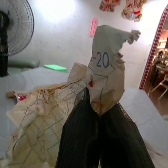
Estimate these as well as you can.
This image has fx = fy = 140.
How much distance lies between the crumpled printed paper wrapper located at column 52, row 117 and the spot at column 14, row 35, point to point in inches? Number only. 36.3
Determine whether the crumpled printed paper wrapper located at column 52, row 117 is positioned farther from the camera than the spot at column 14, row 35. Reply YES or NO. NO
Looking at this photo, what's the depth of the spot at column 16, row 33 in inches? Number only. 33.9
If you measured from the camera, would the spot at column 58, row 121 or the spot at column 92, row 107 be closer? spot at column 92, row 107
